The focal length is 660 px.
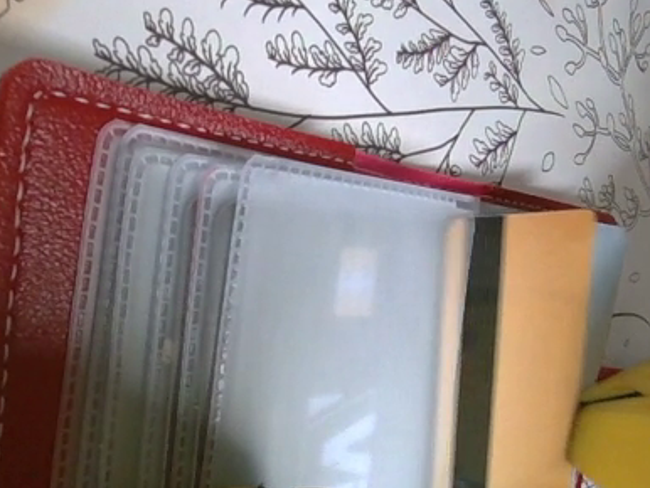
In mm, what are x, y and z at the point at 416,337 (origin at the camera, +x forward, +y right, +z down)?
(111, 15, 16)

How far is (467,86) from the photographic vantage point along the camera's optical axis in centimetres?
14.2

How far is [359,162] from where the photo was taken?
110mm

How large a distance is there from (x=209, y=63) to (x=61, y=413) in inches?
2.13

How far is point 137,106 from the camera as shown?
3.07 inches

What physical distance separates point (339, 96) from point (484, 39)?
4.6cm

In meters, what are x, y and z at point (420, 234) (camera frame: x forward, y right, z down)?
(0.110, 0.015, -0.001)

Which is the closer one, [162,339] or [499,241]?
[162,339]

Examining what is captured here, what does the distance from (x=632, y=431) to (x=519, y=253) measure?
2.14 inches

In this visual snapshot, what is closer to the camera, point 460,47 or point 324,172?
point 324,172

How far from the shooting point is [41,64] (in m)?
0.070

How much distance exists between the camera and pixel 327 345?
0.320ft

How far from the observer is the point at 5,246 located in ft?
0.223

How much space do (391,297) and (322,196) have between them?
22mm

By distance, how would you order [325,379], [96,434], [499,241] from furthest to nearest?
[499,241]
[325,379]
[96,434]

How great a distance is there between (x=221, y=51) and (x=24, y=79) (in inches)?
1.43

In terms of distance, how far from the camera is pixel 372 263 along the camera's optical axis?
103 mm

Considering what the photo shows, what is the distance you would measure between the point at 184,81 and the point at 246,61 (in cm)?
1.2

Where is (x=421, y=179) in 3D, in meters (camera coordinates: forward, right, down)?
(0.129, 0.018, -0.012)

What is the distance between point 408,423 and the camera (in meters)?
0.112

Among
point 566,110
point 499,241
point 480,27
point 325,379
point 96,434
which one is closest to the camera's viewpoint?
point 96,434

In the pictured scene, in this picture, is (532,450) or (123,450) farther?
(532,450)

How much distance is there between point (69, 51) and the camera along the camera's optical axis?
8.2 centimetres
